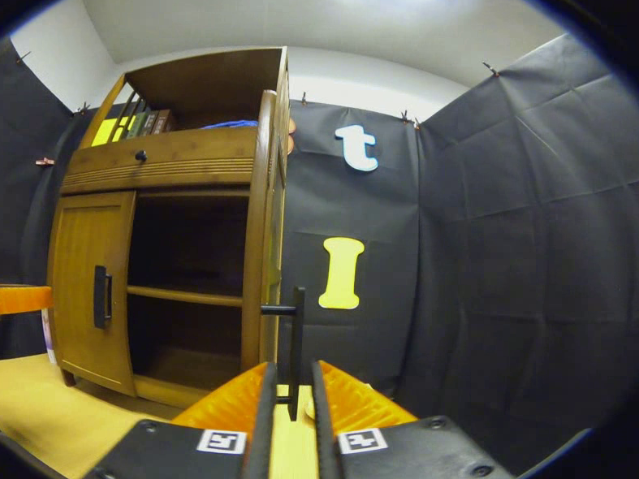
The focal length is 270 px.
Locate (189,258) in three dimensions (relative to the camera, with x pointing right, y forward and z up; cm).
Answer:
(-43.0, 78.9, -7.1)

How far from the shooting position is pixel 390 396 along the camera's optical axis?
1042mm

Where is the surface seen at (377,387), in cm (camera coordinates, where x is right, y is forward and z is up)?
(29.4, 103.1, -78.5)

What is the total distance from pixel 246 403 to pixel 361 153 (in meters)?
1.248

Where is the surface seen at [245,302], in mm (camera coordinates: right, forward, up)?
(-48, 162, -47)

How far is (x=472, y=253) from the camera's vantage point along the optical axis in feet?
2.905

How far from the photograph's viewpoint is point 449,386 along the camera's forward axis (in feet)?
2.623

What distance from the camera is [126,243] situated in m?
0.414

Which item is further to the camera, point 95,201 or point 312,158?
point 312,158

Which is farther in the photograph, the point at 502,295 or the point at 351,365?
the point at 351,365

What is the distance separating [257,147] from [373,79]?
7.118 ft

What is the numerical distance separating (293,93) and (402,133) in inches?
26.11

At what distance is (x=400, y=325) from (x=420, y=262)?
0.337m

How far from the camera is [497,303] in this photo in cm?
73.5

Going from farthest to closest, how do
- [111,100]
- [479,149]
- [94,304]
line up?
[479,149], [111,100], [94,304]

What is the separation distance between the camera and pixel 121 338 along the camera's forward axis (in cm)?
37.8

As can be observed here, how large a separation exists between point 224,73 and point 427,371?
1557 mm

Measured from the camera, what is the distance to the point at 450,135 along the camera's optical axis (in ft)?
3.429

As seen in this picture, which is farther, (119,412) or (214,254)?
(214,254)

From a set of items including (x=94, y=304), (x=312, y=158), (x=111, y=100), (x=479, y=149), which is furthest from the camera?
(x=312, y=158)

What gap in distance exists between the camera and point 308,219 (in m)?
1.090

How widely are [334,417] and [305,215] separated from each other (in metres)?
1.034

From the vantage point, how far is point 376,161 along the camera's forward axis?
119.7 cm
